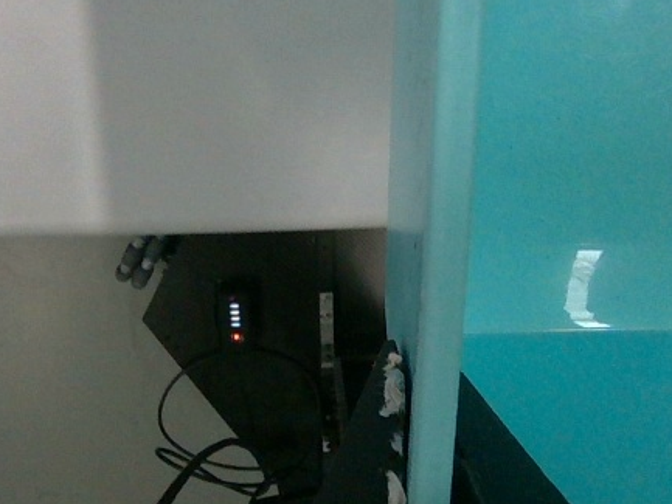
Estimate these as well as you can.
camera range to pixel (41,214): 25 centimetres.
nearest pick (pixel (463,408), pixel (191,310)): Pixel (463,408).
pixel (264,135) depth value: 24 centimetres.
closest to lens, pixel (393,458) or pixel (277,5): Pixel (393,458).
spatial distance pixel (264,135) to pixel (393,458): 19 centimetres.
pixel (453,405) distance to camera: 7 centimetres.
